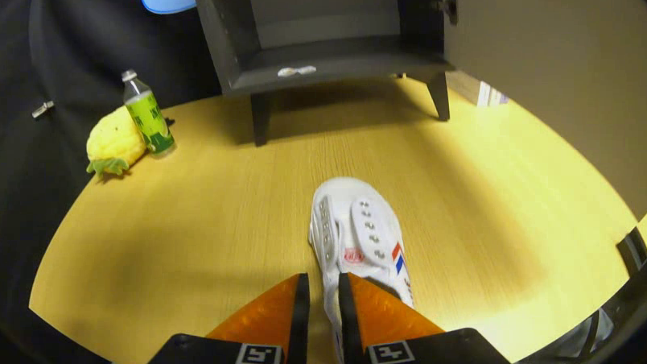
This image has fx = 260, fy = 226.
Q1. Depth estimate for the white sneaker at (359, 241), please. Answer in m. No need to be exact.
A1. Depth: 0.20 m.

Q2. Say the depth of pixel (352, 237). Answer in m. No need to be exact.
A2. It's roughly 0.21 m from the lens.

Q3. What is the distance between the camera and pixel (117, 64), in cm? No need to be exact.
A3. About 51 cm.

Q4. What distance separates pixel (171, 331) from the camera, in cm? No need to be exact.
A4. Around 20 cm.

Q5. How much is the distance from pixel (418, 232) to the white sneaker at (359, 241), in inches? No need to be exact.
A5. Looks like 4 in.

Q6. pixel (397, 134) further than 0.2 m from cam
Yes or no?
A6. Yes.

